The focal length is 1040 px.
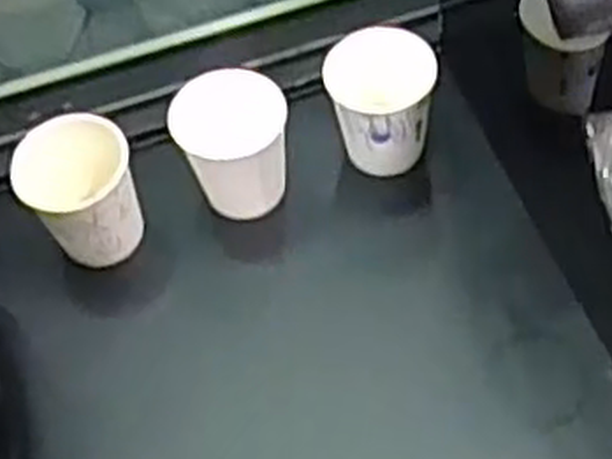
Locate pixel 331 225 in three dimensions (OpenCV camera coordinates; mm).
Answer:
(17, -2, 686)

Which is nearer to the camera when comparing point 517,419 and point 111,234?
point 517,419

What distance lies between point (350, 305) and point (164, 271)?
0.401 ft

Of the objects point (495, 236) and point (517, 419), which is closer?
point (517, 419)

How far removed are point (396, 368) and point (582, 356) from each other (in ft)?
0.363

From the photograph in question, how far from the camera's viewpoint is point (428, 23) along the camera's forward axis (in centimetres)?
72.7

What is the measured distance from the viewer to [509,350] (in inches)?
24.14

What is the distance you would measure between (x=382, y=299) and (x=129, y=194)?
0.169 metres

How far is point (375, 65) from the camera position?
64.3 cm

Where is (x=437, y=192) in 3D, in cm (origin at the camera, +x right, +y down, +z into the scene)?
(8.7, -2.5, 68.7)

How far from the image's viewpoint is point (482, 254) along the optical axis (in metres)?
0.654

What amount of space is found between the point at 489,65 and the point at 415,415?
0.251 m

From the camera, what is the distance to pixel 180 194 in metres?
0.708

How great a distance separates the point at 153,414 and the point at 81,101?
26.5 cm

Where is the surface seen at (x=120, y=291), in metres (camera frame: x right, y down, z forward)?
(-0.116, 0.039, 0.666)

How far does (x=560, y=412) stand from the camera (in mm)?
588

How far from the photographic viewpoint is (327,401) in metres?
0.618

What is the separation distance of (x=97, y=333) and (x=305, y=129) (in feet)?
0.626

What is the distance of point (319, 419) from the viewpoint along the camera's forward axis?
61.2 centimetres

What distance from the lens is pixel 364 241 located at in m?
0.677
